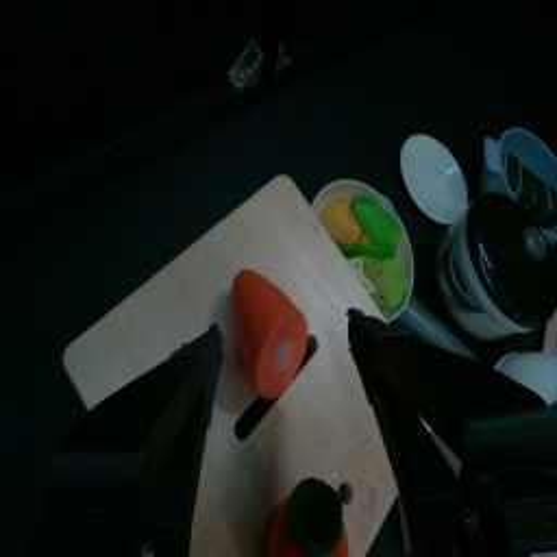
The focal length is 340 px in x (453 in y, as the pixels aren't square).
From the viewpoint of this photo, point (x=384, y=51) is 46.9cm away.
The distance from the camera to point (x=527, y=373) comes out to 31.5cm.
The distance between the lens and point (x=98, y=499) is 6.9cm.
